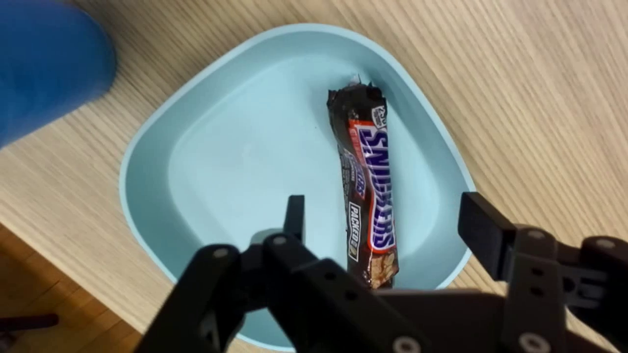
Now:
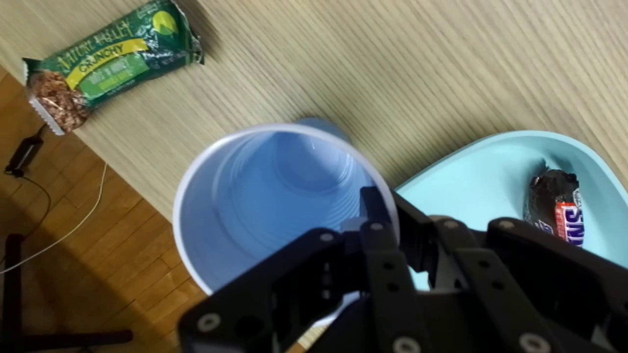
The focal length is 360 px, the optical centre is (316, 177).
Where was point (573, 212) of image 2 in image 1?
[370, 133]
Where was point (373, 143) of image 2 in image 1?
[151, 52]
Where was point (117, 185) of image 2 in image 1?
hidden
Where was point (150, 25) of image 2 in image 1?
out of view
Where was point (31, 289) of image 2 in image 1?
out of view
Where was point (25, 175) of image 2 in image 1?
out of view
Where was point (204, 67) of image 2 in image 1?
out of view
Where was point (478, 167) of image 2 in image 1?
[279, 85]
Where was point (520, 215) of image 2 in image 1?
[336, 148]
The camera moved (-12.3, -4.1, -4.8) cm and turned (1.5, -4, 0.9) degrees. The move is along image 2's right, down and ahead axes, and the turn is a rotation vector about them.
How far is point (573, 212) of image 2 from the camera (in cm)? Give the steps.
Match in image 1: (370, 133)
Lens distortion: small
Corrected for the turn = (370, 133) rotated by (-1.5, 4, -0.9) degrees = (395, 141)
Disparity in x = 395 - 573 = -178 px
Pixels from centre = 395 - 316 = 79 px
Depth = (focal length · move right - pixels from centre · move ahead) / disparity = (360 · (-12.3) - 79 · (-4.8)) / (-178) = (-4428 - (-379.2)) / (-178) = -4048.8 / (-178) = 22.7 cm
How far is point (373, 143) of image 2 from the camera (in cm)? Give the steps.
Match in image 1: (151, 52)
Lens distortion: small
Corrected for the turn = (151, 52) rotated by (-1.5, 4, -0.9) degrees = (180, 68)
Disparity in x = 180 - 373 = -193 px
Pixels from centre = 180 - 316 = -136 px
Depth = (focal length · move right - pixels from centre · move ahead) / disparity = (360 · (-12.3) - (-136) · (-4.8)) / (-193) = (-4428 - 652.8) / (-193) = -5080.8 / (-193) = 26.3 cm
